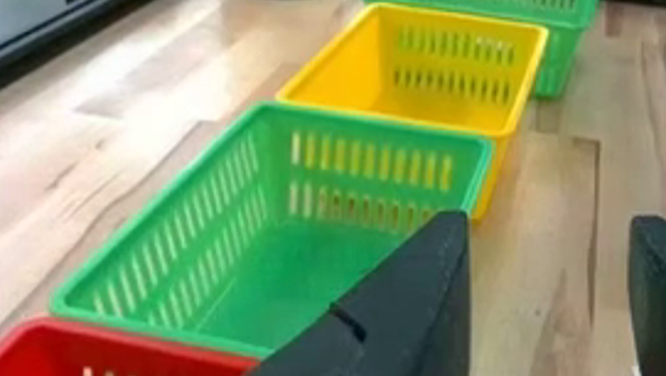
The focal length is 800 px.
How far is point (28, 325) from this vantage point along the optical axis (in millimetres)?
252

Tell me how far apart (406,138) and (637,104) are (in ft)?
0.755

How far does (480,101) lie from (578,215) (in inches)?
4.51

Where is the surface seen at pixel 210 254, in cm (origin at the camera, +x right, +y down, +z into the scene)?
(-4.8, 2.6, 34.6)

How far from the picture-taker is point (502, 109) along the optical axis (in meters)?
0.482

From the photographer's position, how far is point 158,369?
0.809 feet

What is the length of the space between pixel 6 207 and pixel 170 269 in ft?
0.444

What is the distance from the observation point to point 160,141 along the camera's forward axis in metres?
0.471

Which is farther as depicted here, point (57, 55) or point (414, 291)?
point (57, 55)

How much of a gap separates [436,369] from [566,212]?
349mm

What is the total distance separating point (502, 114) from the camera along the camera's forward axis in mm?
480

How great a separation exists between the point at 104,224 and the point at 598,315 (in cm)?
23.4

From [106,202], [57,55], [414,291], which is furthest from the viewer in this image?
[57,55]

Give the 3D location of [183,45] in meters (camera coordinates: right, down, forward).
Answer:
(-0.103, -0.102, 0.586)

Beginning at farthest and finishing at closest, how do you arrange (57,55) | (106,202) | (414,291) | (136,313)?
(57,55) → (106,202) → (136,313) → (414,291)

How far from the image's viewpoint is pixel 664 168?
0.442 metres

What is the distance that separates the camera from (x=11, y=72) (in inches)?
20.85

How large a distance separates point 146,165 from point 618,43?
0.366 meters

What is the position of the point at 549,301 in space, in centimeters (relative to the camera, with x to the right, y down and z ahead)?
(9.7, 5.1, 34.9)

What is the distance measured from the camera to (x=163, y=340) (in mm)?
245

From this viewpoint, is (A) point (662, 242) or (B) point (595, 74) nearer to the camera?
(A) point (662, 242)

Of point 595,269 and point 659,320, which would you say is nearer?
point 659,320

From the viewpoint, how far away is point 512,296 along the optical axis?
0.354m
